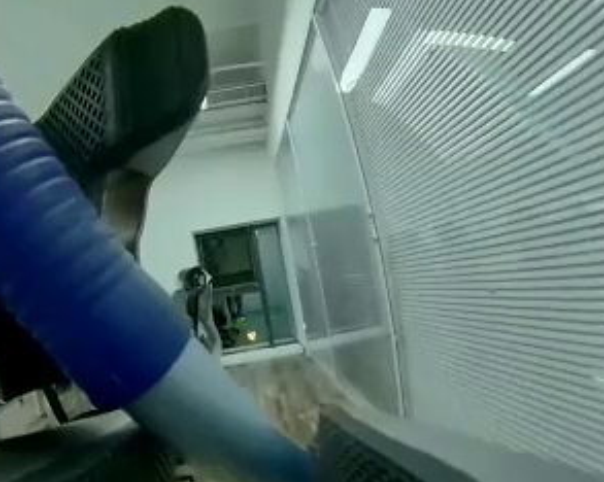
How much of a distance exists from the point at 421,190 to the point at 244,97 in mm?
3162

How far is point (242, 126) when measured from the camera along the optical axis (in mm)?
3874

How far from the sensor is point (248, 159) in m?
4.160

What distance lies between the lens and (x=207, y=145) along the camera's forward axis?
3.886 metres

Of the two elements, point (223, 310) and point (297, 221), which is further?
point (223, 310)

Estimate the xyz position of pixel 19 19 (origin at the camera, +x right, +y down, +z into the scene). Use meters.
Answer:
(-2.390, -2.067, 1.759)

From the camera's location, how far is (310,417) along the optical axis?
2086 mm

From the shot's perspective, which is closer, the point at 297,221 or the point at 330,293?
the point at 330,293

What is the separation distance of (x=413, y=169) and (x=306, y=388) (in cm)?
226.0

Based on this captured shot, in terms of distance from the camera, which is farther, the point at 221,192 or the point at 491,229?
the point at 221,192

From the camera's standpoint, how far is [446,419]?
106.8 cm

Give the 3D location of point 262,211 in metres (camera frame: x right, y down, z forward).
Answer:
(-0.520, -0.406, 4.183)

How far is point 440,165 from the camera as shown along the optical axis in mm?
973

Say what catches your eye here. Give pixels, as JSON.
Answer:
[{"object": "pole", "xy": [198, 398]}]

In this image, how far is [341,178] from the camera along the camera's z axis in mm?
1815

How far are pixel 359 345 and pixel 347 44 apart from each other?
66.58 inches

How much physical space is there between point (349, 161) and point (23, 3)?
3.031 metres

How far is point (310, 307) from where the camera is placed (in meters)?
3.288
